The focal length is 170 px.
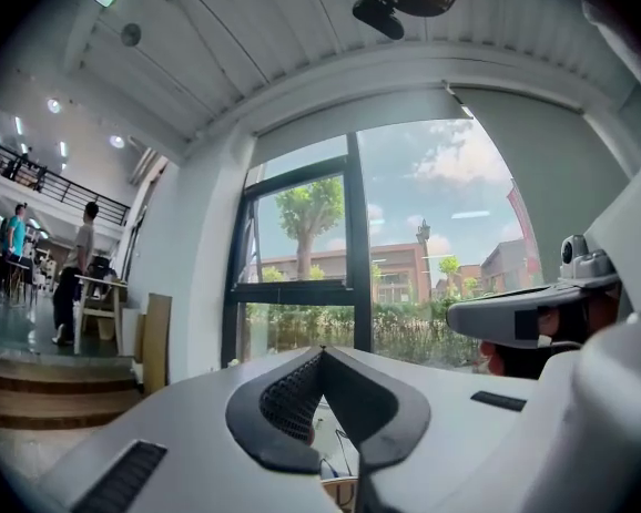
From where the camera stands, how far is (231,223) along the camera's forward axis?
1.177 meters

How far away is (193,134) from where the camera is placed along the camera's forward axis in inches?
61.03

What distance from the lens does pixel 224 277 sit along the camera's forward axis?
3.548 feet

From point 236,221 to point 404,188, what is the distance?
1.185 metres

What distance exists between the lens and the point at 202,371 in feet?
2.552

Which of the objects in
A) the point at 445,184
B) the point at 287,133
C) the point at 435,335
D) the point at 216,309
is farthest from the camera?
the point at 287,133

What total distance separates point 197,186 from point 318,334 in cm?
149.0

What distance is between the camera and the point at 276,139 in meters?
1.280

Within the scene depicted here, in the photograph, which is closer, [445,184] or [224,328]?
[445,184]

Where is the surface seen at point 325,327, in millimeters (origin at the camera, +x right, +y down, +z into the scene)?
(28, 391, 879)

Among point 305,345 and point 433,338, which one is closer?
point 433,338

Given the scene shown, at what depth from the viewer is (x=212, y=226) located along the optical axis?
1.022 m

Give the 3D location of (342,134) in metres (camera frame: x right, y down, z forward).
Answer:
(0.146, -0.826, 0.995)

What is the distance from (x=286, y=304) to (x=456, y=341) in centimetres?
90.6

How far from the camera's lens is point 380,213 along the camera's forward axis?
2.902 ft

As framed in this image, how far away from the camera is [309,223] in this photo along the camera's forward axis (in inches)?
42.53

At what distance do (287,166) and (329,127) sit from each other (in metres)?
0.438

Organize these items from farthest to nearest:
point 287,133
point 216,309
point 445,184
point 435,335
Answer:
1. point 287,133
2. point 216,309
3. point 445,184
4. point 435,335

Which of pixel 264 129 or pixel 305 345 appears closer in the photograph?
pixel 305 345

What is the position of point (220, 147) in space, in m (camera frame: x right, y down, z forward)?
(-0.893, -0.983, 1.230)

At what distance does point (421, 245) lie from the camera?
2.543 feet

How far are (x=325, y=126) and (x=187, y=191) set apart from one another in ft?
4.378

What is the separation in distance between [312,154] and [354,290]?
104.7 centimetres
